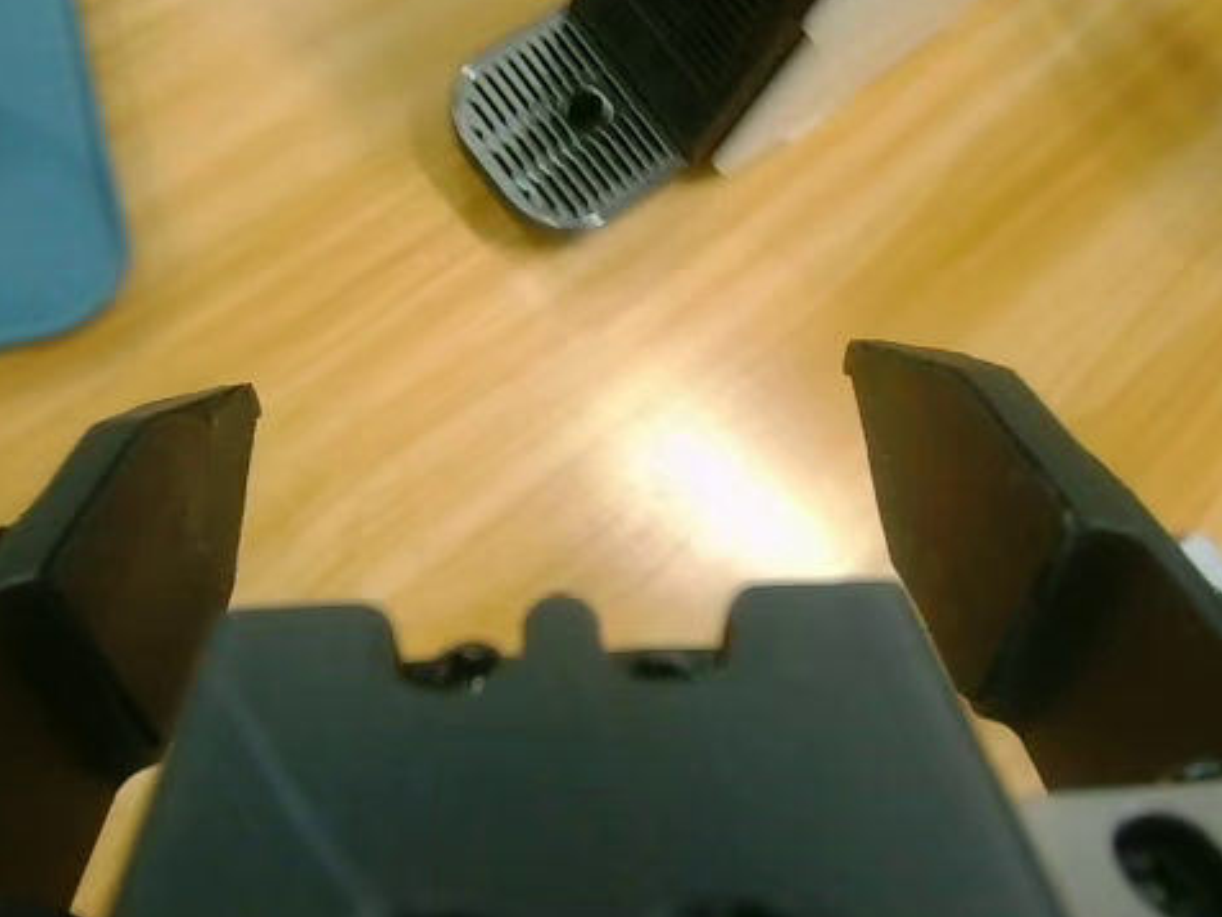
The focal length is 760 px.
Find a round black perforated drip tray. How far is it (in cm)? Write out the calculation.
Location: (545, 122)
Edges: (493, 50), (619, 212)
Span in the image = √((619 - 493)² + (212 - 50)²) = 205 px
Physical span ≈ 8.3 cm
Depth = focal length · physical span / span in the image = 760 · 8.3 / 205 = 30.8 cm
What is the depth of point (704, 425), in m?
0.33
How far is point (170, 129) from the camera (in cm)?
30.3
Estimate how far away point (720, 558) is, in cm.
32.1
